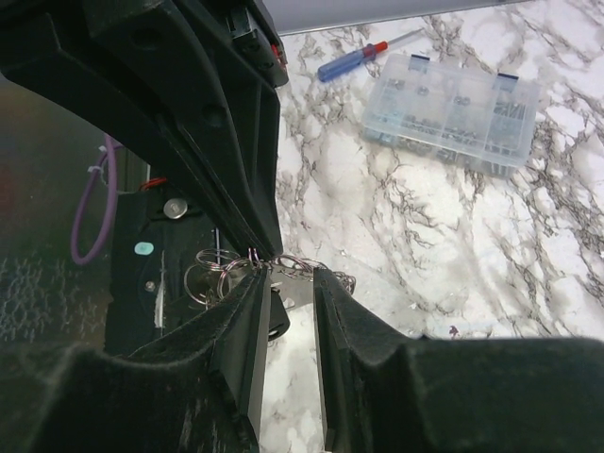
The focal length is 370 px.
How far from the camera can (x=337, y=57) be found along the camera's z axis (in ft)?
1.916

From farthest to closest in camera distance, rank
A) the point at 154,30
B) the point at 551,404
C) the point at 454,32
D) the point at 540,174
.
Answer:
the point at 454,32 > the point at 540,174 > the point at 154,30 > the point at 551,404

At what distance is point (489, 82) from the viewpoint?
48.2 cm

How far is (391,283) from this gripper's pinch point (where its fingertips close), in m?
0.278

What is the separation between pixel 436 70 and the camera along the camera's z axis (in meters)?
0.515

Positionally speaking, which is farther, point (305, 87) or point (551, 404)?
point (305, 87)

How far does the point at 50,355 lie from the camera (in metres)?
0.033

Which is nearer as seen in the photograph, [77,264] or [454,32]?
[77,264]

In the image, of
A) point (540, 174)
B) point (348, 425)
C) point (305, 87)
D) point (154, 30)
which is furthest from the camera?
point (305, 87)

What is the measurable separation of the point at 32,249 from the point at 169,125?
1.428ft

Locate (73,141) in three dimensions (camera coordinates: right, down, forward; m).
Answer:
(-0.335, -0.127, 0.529)

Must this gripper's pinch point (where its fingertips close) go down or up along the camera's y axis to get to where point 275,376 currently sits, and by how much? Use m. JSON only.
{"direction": "down", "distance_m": 0.127}

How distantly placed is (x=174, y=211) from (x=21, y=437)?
0.451 m

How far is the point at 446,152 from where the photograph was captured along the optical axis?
0.454 meters

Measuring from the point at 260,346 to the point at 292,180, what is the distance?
0.363 metres

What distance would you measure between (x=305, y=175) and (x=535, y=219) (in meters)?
0.281

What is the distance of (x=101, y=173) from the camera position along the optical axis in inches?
19.58

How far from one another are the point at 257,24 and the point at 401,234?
1.079 feet

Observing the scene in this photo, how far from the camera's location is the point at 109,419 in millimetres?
40

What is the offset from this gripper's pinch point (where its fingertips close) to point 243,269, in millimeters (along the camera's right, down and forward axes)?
(-22, -1, 18)

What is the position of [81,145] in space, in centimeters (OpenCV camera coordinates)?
(-31.9, -11.9, 52.4)

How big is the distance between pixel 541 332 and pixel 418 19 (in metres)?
0.524

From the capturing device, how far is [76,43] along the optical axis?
0.098 metres

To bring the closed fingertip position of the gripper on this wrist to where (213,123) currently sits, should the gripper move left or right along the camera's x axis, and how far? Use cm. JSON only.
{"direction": "left", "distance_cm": 2.5}

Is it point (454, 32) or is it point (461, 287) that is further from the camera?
point (454, 32)

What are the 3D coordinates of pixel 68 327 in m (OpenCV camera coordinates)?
(-0.259, 0.107, 0.401)

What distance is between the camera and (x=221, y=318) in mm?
92
